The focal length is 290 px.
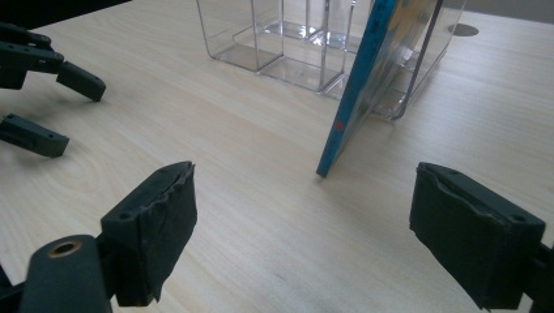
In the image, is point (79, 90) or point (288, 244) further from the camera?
point (79, 90)

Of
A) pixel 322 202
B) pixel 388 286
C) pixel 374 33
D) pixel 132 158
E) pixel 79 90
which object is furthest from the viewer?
pixel 79 90

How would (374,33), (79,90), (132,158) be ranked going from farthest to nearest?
(79,90), (132,158), (374,33)

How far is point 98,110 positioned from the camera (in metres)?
0.283

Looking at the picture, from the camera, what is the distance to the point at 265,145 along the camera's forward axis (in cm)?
23.4

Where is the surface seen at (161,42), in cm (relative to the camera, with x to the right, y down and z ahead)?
(-16.1, -16.0, 39.5)

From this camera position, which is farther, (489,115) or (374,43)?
(489,115)

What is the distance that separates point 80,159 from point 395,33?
9.76 inches

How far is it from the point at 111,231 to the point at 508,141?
27.9 cm

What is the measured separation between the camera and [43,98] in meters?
0.301

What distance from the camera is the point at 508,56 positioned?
1.068 feet

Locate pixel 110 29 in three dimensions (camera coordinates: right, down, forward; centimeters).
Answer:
(-25.9, -19.9, 44.0)

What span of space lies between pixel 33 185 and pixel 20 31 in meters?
0.145

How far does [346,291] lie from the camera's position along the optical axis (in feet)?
0.493

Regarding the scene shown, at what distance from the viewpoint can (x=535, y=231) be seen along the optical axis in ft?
0.197

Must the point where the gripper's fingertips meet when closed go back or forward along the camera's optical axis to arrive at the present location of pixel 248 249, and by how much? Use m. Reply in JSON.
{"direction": "forward", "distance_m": 0.057}

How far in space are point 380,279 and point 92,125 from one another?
0.893 ft

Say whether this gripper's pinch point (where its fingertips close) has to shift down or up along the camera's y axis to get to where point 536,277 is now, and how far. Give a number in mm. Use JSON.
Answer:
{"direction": "down", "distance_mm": 19}

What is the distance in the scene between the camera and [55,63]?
0.854 feet

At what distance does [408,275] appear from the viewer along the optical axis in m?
0.154

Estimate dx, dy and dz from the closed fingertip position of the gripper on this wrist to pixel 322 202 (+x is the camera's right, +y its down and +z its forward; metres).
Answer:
(0.022, 0.025, 0.079)

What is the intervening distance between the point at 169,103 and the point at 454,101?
0.278 metres

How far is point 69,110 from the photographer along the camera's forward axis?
11.19 inches

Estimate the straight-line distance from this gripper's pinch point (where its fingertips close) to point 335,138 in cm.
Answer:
6.7

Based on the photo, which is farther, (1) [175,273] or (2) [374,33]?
(1) [175,273]

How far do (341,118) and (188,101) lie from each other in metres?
0.182

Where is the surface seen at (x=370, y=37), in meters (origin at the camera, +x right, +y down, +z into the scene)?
(0.041, -0.053, 0.124)
